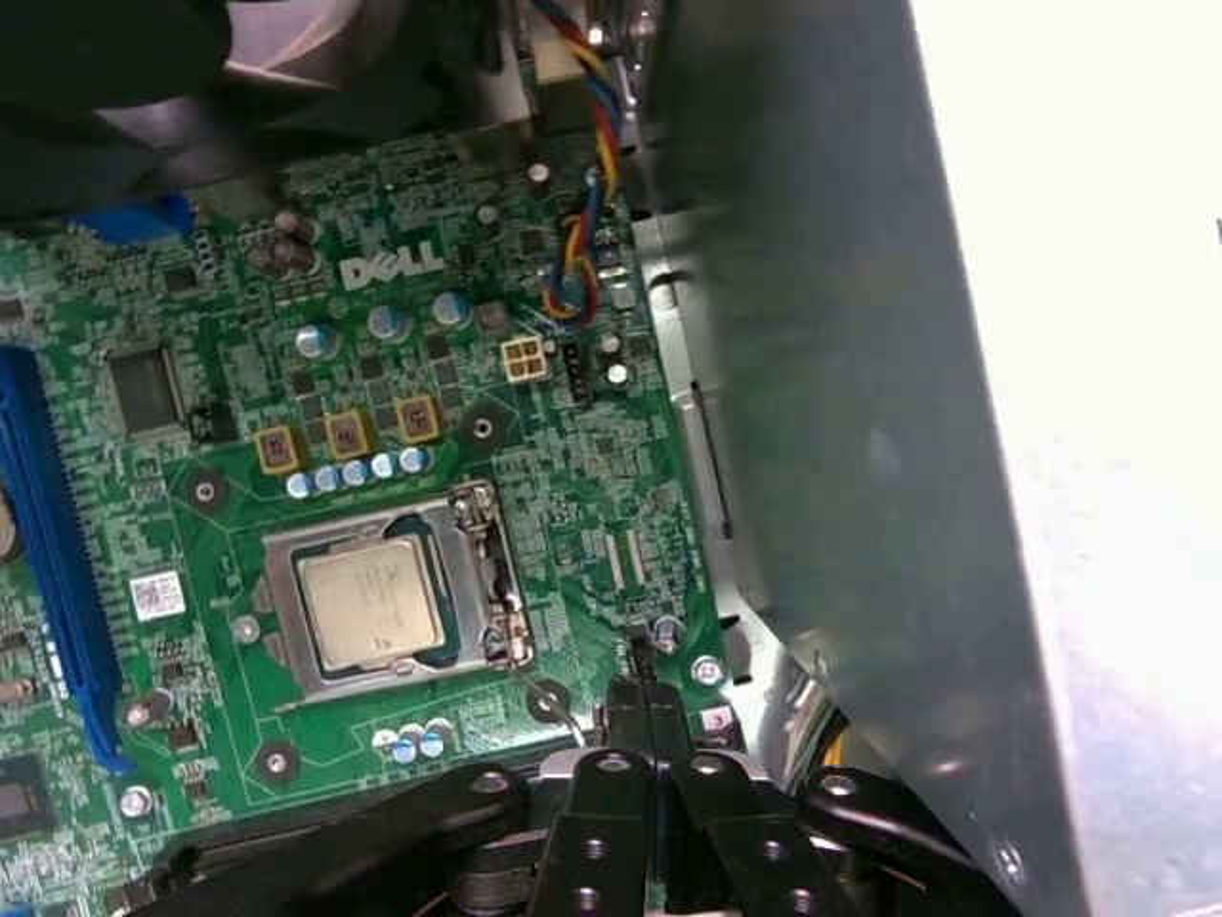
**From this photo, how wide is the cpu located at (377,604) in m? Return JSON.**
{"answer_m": 0.033}

